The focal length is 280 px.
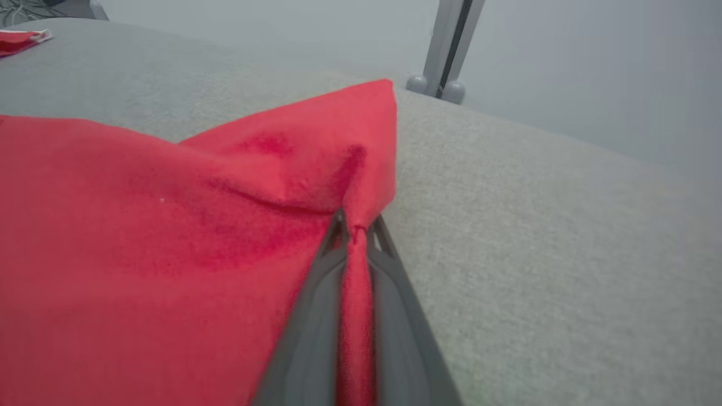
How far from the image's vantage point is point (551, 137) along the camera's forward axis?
232mm

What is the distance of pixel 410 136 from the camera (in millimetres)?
202

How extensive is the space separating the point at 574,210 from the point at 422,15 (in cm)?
41.0

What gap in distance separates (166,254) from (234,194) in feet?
0.13

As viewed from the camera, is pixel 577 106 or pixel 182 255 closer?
pixel 182 255

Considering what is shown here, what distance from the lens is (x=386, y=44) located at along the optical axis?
0.49 metres

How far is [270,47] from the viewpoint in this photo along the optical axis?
0.60 m

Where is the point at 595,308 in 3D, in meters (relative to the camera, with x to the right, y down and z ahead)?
(0.112, 0.052, 0.126)

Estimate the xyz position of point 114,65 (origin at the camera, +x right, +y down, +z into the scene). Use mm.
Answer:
(-234, -129, 254)

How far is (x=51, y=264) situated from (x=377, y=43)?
526 mm

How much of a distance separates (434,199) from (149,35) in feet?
1.24

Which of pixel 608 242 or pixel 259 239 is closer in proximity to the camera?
pixel 259 239

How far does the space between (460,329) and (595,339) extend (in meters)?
0.06

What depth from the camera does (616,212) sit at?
170 mm

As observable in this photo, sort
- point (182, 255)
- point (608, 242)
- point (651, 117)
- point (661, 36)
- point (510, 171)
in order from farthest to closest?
point (651, 117)
point (661, 36)
point (510, 171)
point (608, 242)
point (182, 255)

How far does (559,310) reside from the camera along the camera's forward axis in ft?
0.41

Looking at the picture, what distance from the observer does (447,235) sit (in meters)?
0.14

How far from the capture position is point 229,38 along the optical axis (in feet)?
2.04

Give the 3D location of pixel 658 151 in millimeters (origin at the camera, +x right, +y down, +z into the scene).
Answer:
(493, -78, 430)

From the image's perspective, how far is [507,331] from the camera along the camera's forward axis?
116 mm

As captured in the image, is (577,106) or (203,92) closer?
(203,92)

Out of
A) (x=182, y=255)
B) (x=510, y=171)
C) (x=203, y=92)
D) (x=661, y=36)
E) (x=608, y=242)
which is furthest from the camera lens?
(x=661, y=36)

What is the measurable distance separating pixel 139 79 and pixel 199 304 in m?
0.24
